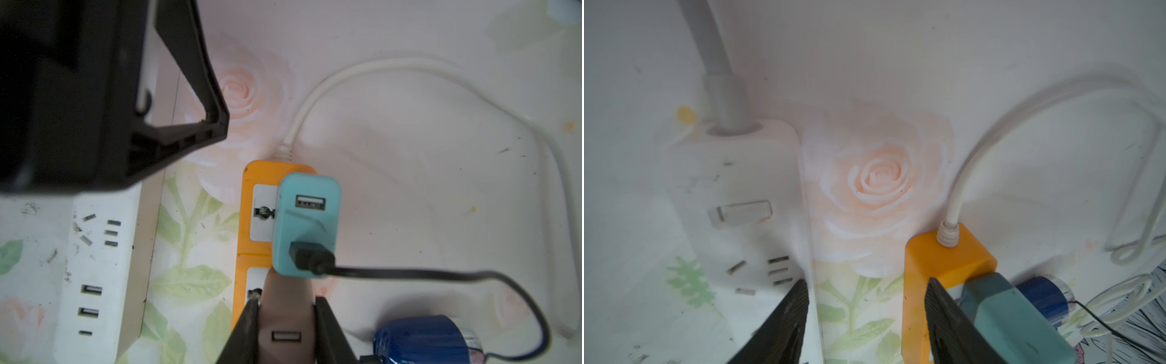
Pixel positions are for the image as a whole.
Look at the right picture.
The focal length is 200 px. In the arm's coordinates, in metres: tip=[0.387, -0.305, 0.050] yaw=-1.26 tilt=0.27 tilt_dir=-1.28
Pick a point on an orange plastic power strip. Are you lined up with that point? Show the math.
Orange plastic power strip: at (946, 256)
Going straight down, the gripper lands at: (853, 235)
Error right in the picture: about 0.057 m
Error up in the picture: about -0.014 m
Picture right, in the arm's axes = (cos(yaw), sin(yaw)) = (cos(-1.26), sin(-1.26)) = (0.306, -0.952)
Picture up, in the arm's axes = (-sin(yaw), cos(yaw)) = (0.952, 0.306)
Move = error right * picture right + error up * picture up = 0.057 * (0.306, -0.952) + (-0.014) * (0.952, 0.306) = (0.004, -0.059) m
Goal = tip + move = (0.387, -0.305) + (0.004, -0.059) = (0.391, -0.364) m
Distance to move = sqrt(0.004^2 + (-0.059)^2) = 0.059 m
Lined up (within 0.02 m)? 0.059 >= 0.02, so no
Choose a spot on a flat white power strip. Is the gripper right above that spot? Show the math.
Flat white power strip: at (735, 188)
Going straight down, the gripper lands at: (853, 235)
Error right in the picture: about -0.045 m
Error up in the picture: about 0.052 m
Picture right, in the arm's axes = (cos(yaw), sin(yaw)) = (cos(-1.26), sin(-1.26)) = (0.306, -0.952)
Picture up, in the arm's axes = (-sin(yaw), cos(yaw)) = (0.952, 0.306)
Move = error right * picture right + error up * picture up = -0.045 * (0.306, -0.952) + 0.052 * (0.952, 0.306) = (0.036, 0.059) m
Goal = tip + move = (0.387, -0.305) + (0.036, 0.059) = (0.423, -0.246) m
Distance to move = sqrt(0.036^2 + 0.059^2) = 0.069 m
Lined up (within 0.02 m)? 0.069 >= 0.02, so no
